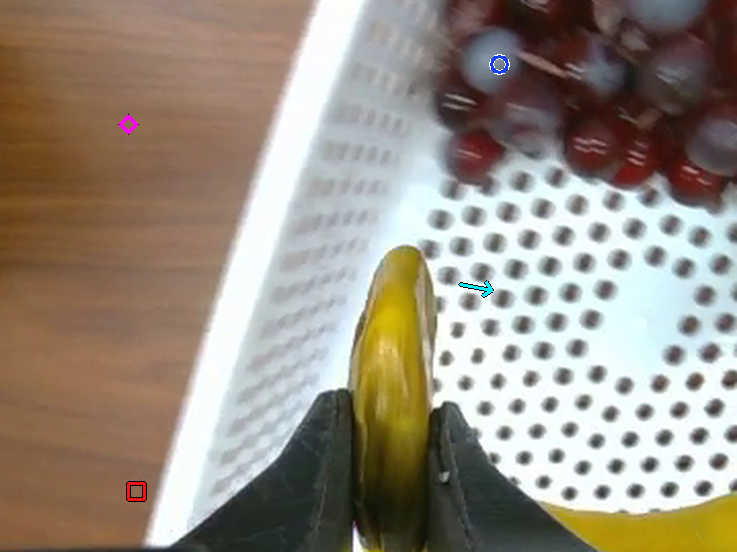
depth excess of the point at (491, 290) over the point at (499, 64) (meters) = 0.07
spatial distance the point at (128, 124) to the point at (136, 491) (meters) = 0.16
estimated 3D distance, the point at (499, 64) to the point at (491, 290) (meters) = 0.09
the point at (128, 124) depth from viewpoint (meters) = 0.32
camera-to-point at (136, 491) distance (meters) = 0.35
